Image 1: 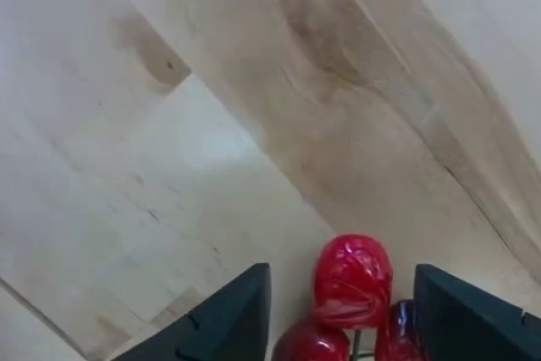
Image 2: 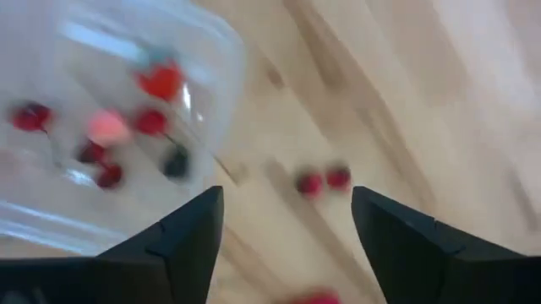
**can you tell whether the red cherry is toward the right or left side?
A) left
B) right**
A

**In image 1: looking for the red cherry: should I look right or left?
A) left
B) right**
B

